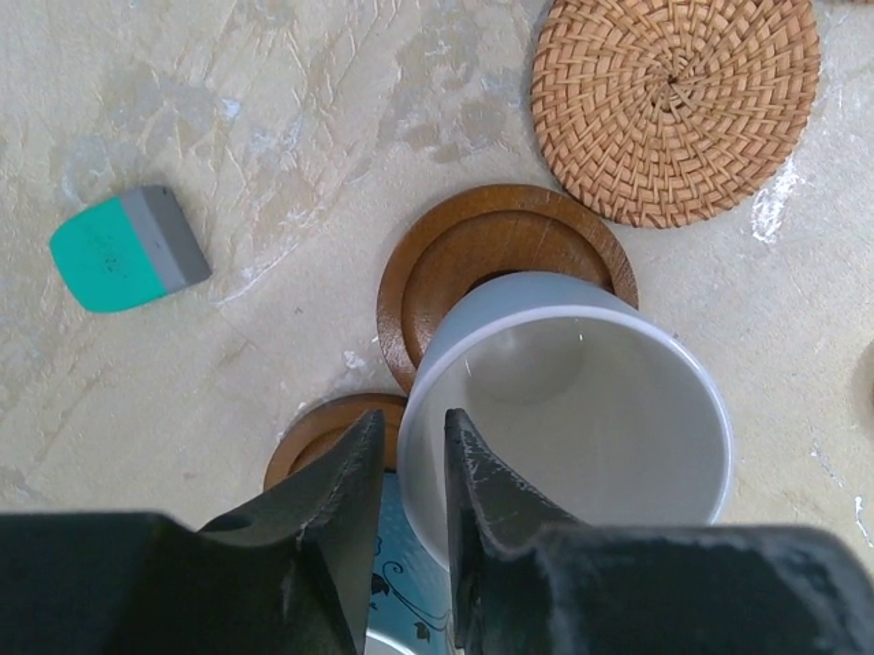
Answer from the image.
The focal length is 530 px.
Operator: Tell me the gap between the fingertips and the woven coaster at (672, 103).
[A] 9.1 inches
[B] 6.2 inches
Robot: [B]
